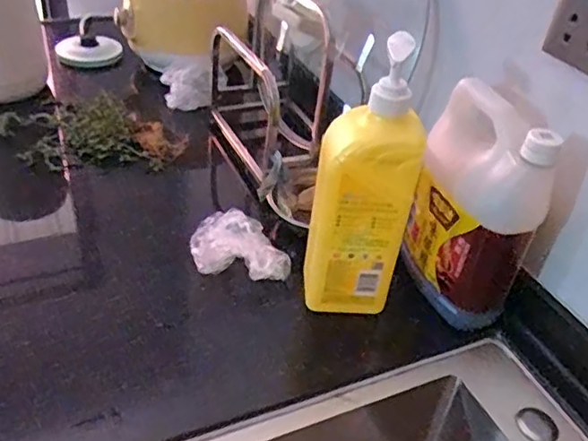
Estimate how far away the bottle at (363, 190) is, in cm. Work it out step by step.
Edges: (393, 33), (352, 313)
Real size ~ 26.3 cm
Size in pixels = sqrt((393 - 352)**2 + (313 - 33)**2) = 283 px
Focal length ~ 590 px
Distance = focal length * real size / size in pixels = 590 * 26.3 / 283 = 54.8 cm
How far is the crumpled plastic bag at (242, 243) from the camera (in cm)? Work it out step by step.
Edges: (191, 255), (288, 255)
Real size ~ 10.8 cm
Size in pixels = 288 - 191 = 97 px
Distance = focal length * real size / size in pixels = 590 * 10.8 / 97 = 65.7 cm
